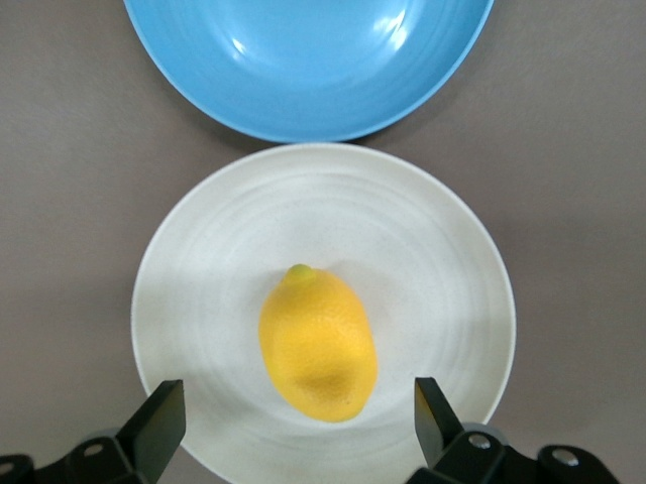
Measure how much further back the spot at pixel (109, 361) is relative to the spot at pixel (567, 460). [inches]
Looks like 7.1in.
So which is further, the lemon near (318, 344) or the plate near (434, 253)?
I'd go with the plate.
